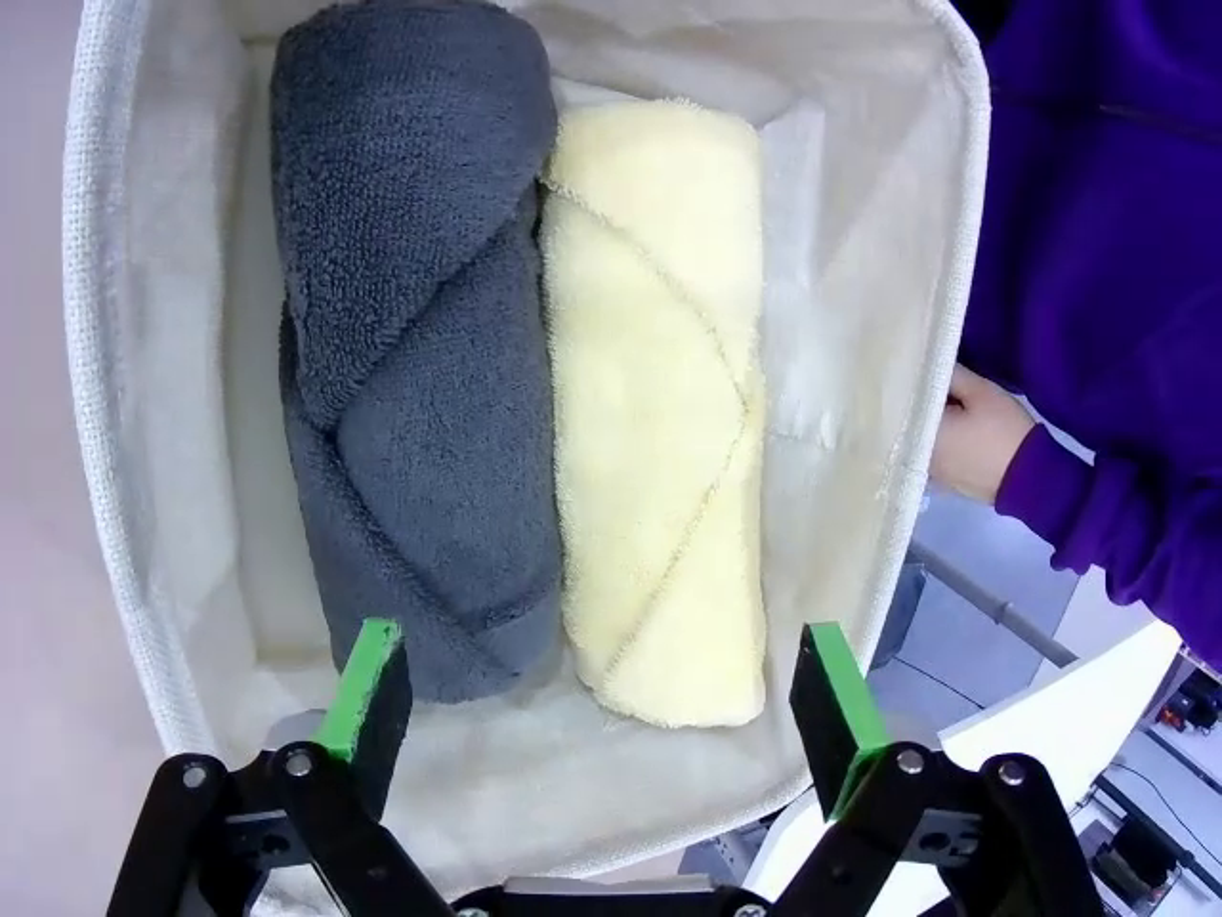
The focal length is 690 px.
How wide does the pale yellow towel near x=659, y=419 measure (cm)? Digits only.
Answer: 7.3
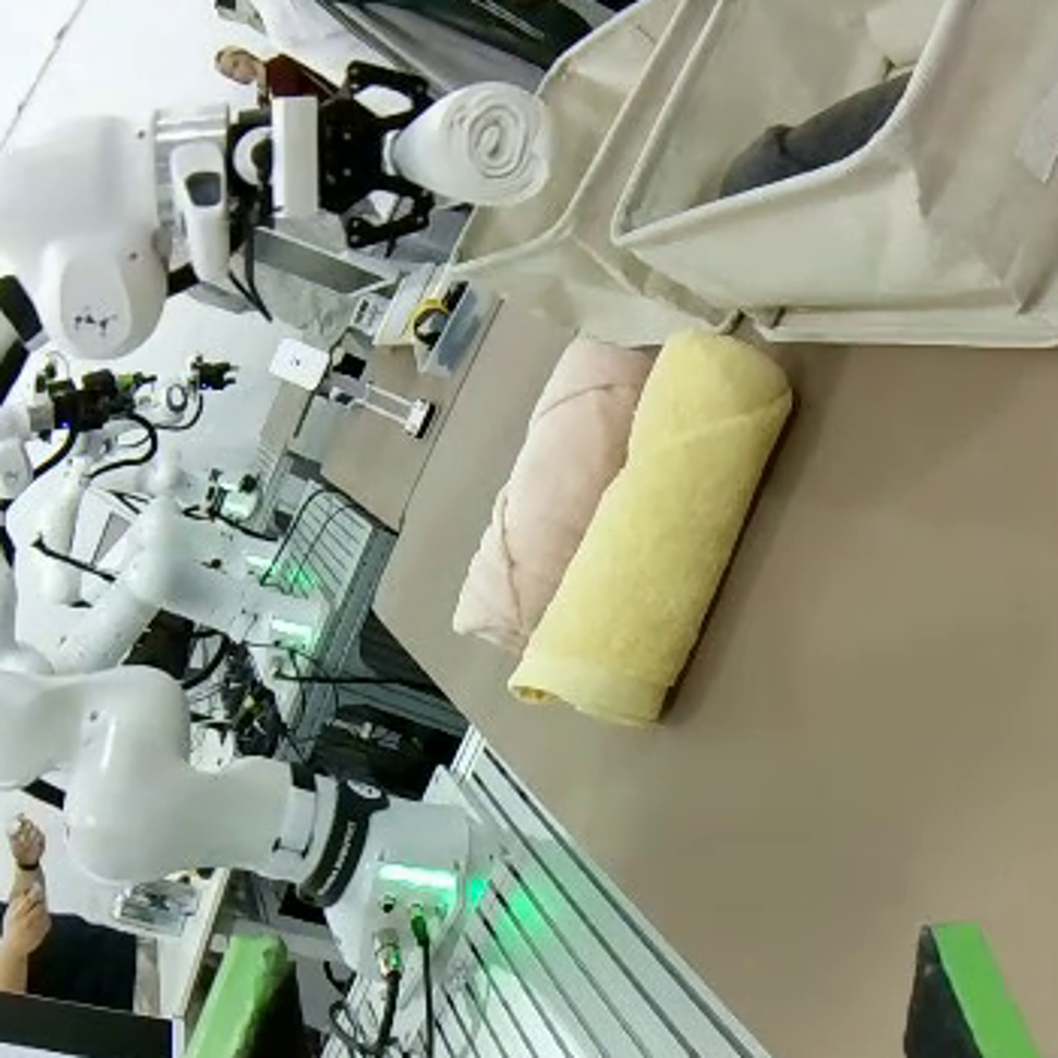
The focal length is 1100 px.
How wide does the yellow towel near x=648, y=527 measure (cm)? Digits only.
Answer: 7.7
